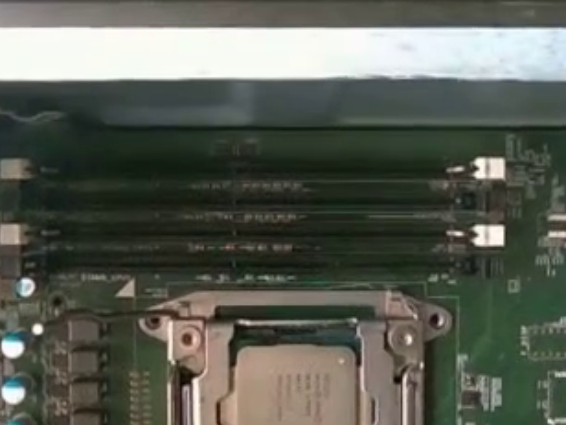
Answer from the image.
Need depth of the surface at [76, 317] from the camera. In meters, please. 0.243 meters
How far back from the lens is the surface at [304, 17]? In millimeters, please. 94 millimeters
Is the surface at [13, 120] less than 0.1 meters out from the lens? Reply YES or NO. NO
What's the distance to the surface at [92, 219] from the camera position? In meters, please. 0.243 meters
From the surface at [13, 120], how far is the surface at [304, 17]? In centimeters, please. 15.6 centimeters
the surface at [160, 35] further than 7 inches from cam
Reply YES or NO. NO
